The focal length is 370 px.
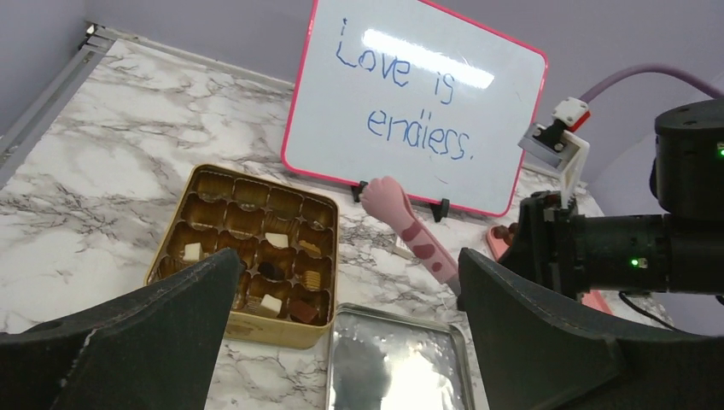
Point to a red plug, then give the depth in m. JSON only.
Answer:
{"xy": [579, 119], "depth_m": 0.266}

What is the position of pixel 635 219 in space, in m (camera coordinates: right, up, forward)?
(0.195, -0.007, 0.264)

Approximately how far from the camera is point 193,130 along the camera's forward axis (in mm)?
538

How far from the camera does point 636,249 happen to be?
0.25 meters

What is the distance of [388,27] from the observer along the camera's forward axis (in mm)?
546

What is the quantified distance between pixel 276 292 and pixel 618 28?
78.3 cm

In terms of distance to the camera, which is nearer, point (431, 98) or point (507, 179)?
point (431, 98)

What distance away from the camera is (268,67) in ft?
2.28

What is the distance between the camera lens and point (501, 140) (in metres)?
0.65

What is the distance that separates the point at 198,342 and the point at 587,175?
1.12 meters

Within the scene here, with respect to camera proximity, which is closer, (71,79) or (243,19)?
(71,79)

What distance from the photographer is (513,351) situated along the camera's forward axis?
0.318ft

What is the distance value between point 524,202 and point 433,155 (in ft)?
1.11

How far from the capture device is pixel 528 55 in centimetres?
62.8

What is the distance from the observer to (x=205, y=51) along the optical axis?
2.173 feet

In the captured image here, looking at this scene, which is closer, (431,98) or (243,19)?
(431,98)

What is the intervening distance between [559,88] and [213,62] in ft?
2.30

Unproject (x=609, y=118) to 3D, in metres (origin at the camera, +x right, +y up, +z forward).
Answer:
(0.575, 0.215, 0.863)
